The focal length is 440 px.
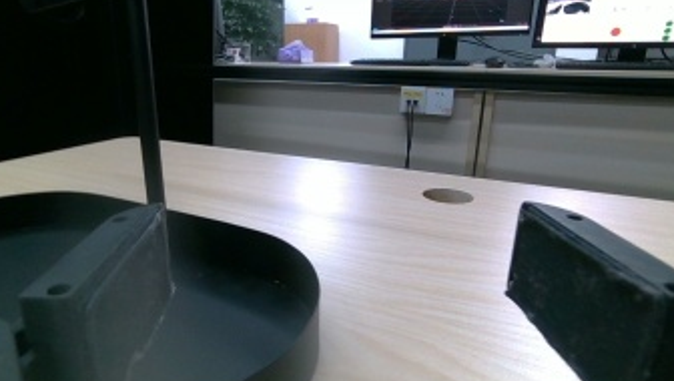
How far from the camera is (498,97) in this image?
53.92 inches

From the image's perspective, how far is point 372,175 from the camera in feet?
1.678

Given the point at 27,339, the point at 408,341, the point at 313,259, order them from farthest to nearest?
the point at 313,259
the point at 408,341
the point at 27,339

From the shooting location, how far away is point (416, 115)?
1481 millimetres

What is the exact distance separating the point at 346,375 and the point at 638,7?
1.622m

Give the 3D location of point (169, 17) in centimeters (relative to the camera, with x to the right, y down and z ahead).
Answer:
(-55.8, -57.8, 141.5)

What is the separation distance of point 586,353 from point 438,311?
172 mm

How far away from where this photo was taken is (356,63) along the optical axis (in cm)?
155.8

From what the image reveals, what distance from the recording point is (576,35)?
1.480 m

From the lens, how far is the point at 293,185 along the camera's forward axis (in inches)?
18.56

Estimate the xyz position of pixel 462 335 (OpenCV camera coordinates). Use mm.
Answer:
(63, 74, 226)

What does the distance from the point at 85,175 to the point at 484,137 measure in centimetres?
119.8

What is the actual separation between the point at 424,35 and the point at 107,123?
1.187m

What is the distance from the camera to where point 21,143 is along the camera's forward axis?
0.923 m

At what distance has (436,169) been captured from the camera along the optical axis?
4.915 feet

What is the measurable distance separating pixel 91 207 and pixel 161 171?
92 mm

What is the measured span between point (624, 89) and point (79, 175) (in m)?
1.234

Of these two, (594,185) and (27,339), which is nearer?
(27,339)

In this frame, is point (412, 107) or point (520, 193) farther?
point (412, 107)

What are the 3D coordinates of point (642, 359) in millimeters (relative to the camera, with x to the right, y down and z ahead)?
(45, 25, 68)

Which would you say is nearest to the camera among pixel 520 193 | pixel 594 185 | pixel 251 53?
pixel 520 193

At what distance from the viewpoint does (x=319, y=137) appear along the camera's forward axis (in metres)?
1.640

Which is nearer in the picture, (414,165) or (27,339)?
(27,339)
